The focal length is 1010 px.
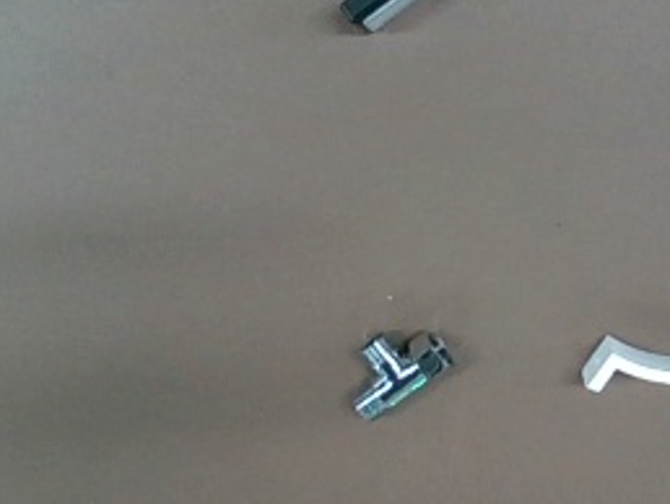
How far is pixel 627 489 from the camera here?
1.827 ft

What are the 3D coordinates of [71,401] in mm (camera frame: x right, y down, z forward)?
(-148, 85, 594)

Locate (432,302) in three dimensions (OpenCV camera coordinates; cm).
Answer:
(5.4, 2.8, 55.2)

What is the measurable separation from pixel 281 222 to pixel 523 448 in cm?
18.5

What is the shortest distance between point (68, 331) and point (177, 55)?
167mm

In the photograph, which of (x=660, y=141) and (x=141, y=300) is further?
(x=141, y=300)

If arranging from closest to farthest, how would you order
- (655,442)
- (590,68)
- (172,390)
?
(590,68) → (655,442) → (172,390)

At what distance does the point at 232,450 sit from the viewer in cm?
58.6

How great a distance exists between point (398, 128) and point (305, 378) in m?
0.15

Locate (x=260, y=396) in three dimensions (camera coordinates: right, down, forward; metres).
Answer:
(-0.040, 0.081, 0.577)

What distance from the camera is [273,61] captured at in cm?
54.0

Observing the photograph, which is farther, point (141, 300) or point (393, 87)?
point (141, 300)

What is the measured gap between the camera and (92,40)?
551mm

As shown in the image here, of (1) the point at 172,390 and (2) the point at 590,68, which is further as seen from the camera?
(1) the point at 172,390

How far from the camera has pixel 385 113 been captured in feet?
1.76

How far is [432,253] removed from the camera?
21.52 inches

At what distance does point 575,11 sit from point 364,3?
0.11m

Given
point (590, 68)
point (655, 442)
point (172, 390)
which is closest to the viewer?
point (590, 68)

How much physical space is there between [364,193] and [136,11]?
0.15 metres

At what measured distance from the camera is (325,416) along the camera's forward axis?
57.4cm

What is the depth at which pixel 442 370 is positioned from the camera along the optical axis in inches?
21.93

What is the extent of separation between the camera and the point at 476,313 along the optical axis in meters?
0.55

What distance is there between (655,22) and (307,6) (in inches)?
7.15
